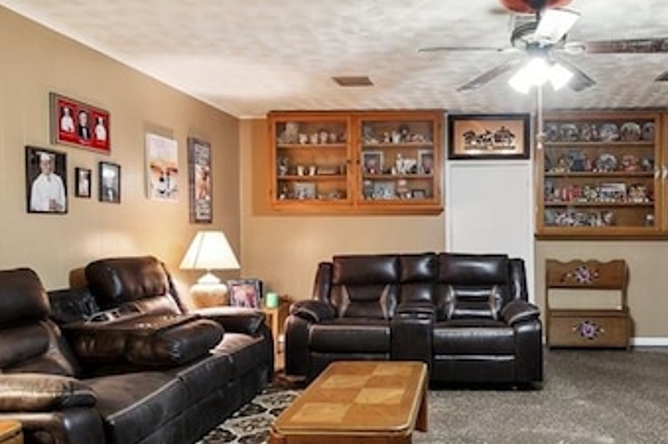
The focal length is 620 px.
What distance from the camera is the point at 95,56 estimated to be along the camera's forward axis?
444 cm

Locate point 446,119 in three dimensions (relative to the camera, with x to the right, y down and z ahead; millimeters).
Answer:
(1196, -1074, 6384)

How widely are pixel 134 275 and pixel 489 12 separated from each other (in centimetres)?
286

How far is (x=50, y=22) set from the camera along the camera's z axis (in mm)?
3944

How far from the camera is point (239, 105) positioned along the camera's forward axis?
250 inches

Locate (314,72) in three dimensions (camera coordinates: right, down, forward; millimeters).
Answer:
(-127, -1170, 4934)

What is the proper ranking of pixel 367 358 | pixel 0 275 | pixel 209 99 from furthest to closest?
pixel 209 99, pixel 367 358, pixel 0 275

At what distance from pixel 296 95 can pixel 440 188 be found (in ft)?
5.53

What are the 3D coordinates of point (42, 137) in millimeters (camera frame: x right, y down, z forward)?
(-1659, -490, 3921)

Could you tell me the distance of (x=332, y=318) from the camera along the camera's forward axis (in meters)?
5.24

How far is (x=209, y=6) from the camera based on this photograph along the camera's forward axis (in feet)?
11.7

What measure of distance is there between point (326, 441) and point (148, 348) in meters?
1.35

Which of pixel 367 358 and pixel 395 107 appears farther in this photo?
pixel 395 107

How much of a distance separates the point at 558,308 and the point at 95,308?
4.33m

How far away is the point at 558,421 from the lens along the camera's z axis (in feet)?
12.3

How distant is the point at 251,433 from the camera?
3.79 metres

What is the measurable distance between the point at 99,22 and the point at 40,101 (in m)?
0.57

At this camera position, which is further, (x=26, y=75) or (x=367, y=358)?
(x=367, y=358)

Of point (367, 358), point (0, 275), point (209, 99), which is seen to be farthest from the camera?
point (209, 99)

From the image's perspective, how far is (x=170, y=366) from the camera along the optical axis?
11.3 ft

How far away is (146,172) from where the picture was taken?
5.05 metres

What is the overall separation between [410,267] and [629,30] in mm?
2742
